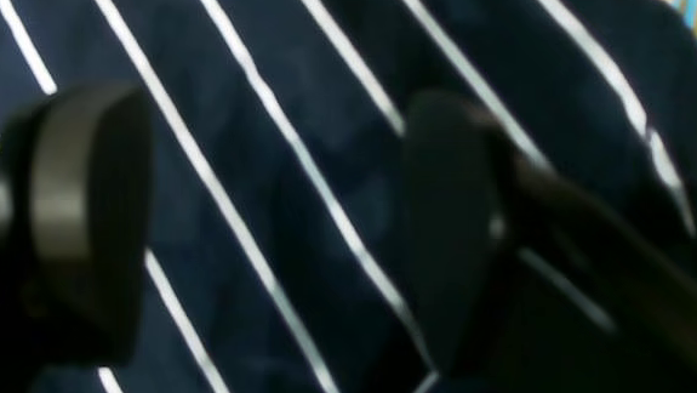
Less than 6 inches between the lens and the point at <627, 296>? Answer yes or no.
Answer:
Yes
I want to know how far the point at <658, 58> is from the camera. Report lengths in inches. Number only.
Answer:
7.2
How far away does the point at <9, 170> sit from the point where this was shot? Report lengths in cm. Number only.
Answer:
8.0
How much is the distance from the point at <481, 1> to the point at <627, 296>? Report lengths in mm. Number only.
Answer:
131
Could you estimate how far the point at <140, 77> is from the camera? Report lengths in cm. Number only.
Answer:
18.8
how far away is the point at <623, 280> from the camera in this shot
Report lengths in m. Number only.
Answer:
0.076
